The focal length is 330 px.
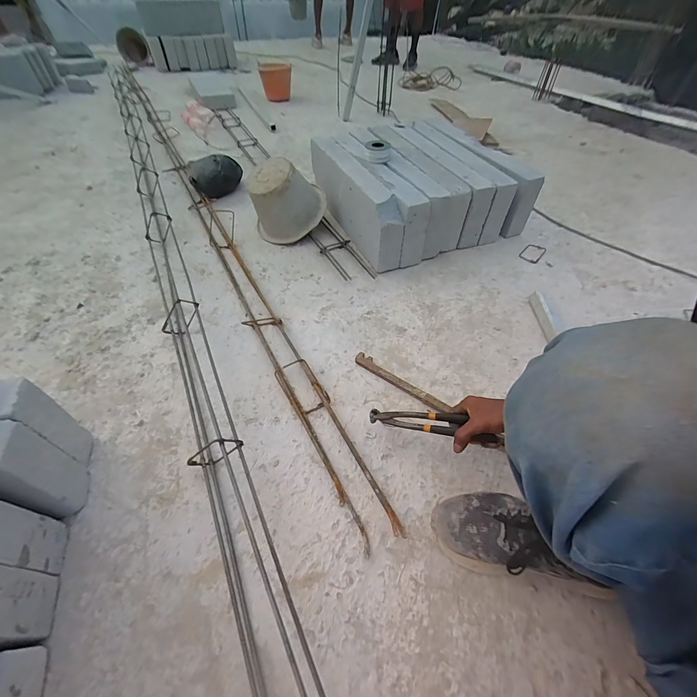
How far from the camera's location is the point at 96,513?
57.1 cm

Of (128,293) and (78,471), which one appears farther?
(128,293)

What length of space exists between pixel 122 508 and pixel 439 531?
1.755 ft

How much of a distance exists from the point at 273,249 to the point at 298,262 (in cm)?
11.2

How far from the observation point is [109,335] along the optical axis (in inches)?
32.54

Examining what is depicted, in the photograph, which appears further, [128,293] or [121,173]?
[121,173]

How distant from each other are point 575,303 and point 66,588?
4.017 feet

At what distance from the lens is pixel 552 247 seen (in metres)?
1.095

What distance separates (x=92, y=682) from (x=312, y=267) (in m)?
0.925

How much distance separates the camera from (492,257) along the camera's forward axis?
1072 mm

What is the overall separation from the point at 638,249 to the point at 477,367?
0.813 meters

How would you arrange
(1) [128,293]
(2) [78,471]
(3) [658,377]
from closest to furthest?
(3) [658,377] → (2) [78,471] → (1) [128,293]

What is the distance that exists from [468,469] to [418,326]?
15.02 inches

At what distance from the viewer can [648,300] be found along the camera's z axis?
0.928 meters

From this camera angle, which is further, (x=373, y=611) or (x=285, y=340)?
(x=285, y=340)

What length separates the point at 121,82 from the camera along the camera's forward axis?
1944 millimetres

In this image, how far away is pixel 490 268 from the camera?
1029 mm

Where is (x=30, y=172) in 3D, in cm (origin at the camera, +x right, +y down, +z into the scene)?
(-127.4, -70.4, 133.4)

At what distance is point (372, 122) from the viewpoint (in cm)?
190.1

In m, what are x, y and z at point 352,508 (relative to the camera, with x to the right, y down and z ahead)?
(0.007, 0.280, 0.581)

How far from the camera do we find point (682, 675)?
0.957 feet

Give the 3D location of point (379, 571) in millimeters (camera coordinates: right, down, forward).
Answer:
(49, 352, 525)

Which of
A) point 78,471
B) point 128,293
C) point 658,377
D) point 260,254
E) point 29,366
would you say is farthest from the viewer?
point 260,254
